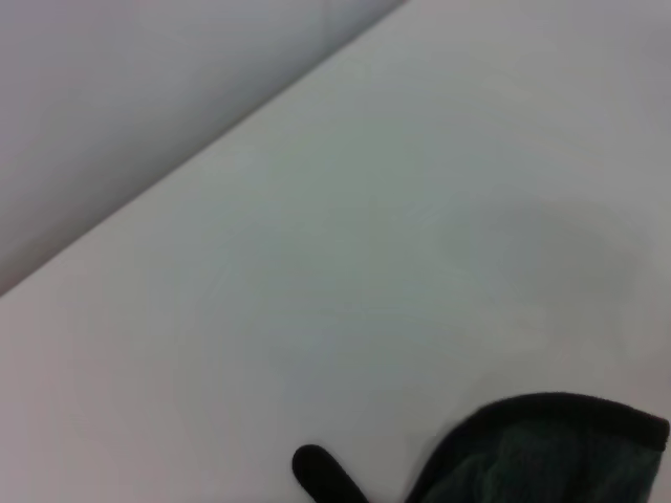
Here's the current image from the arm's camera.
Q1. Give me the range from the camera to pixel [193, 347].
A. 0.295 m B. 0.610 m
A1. A

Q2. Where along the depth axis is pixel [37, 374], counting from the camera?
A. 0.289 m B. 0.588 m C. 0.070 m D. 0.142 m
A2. A

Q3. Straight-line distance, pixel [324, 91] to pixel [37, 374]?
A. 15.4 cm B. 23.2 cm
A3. B

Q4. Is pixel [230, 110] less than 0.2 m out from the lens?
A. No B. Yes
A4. A

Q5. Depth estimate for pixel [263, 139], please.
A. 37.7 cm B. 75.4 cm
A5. A

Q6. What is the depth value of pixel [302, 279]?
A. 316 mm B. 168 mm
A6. A

